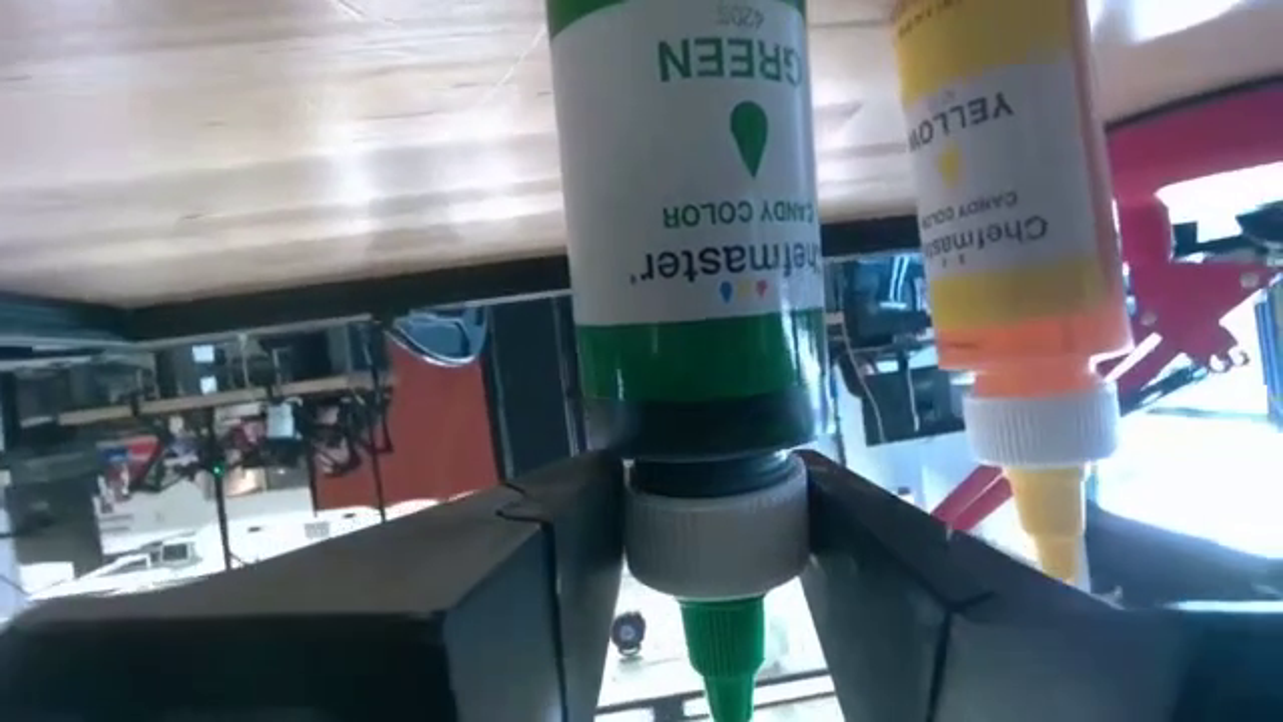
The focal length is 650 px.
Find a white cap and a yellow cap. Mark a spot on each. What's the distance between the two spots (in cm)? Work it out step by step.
White cap: pixel (1039, 432), depth: about 12.1 cm
Yellow cap: pixel (1045, 488), depth: about 12.5 cm
Offset across the image: about 1.2 cm
Depth offset = 12.5 - 12.1 = 0.4 cm
Distance = sqrt(offset across the image^2 + depth offset^2) = sqrt(1.2^2 + 0.4^2) = 1.3 cm
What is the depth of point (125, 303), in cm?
33.9
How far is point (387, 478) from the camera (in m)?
3.663
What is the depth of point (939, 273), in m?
0.130
